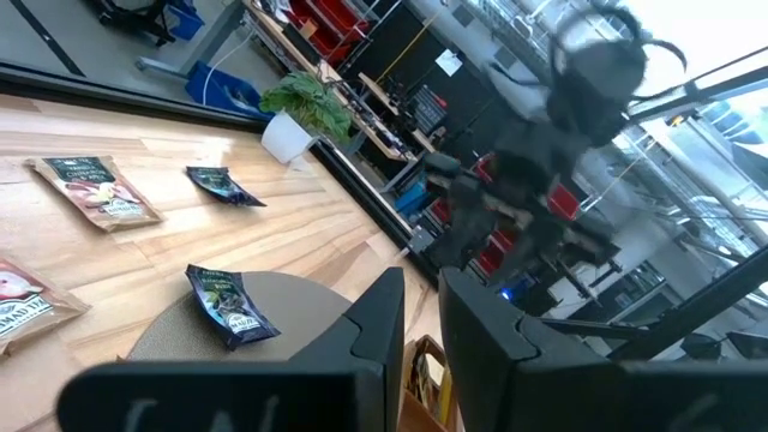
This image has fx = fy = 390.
The Euclidean distance from the gripper fingertips to the dark sachet located at (244, 325) is 23 cm.
